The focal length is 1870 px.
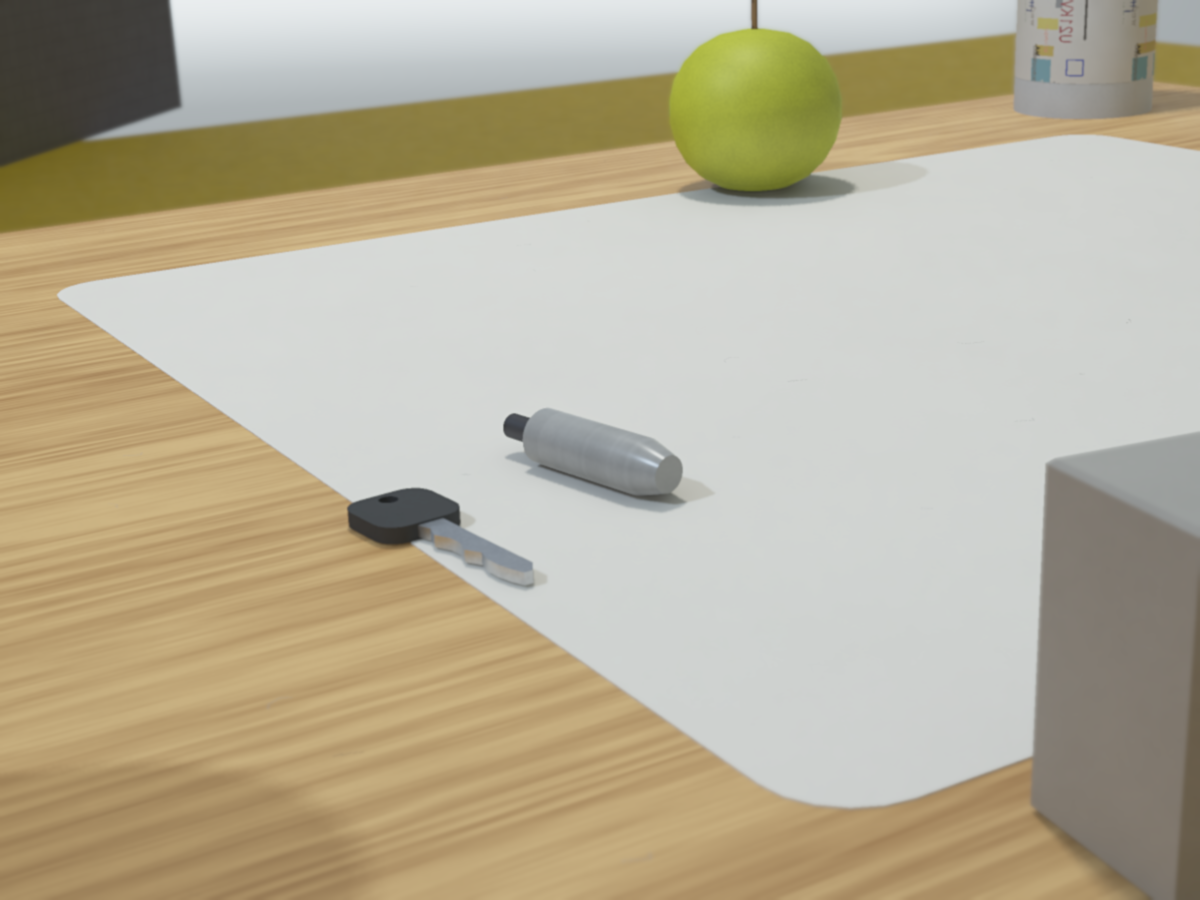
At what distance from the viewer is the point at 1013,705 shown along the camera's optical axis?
0.920ft

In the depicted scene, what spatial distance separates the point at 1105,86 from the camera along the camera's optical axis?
0.793 m

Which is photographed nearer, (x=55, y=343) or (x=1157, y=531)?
(x=1157, y=531)

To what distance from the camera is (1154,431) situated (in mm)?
400

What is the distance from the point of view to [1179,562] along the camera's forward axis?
214 millimetres

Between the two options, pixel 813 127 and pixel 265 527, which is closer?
pixel 265 527

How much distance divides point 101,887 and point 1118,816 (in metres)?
0.130

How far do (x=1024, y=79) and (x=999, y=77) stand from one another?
4.771 metres

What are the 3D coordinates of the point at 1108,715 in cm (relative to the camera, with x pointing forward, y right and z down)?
(23.2, 6.3, 3.3)

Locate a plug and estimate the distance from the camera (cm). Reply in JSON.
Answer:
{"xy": [596, 451], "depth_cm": 37.2}

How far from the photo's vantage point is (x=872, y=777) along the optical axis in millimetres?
261

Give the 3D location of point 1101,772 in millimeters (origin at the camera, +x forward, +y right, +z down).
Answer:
(235, 63, 40)

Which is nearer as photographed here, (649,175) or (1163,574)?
(1163,574)

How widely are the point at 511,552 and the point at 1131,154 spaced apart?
1.488ft

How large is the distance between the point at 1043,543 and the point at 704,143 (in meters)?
0.424

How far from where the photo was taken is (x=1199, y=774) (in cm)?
22.0

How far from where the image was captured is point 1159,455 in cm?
23.5

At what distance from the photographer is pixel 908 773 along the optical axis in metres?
0.262
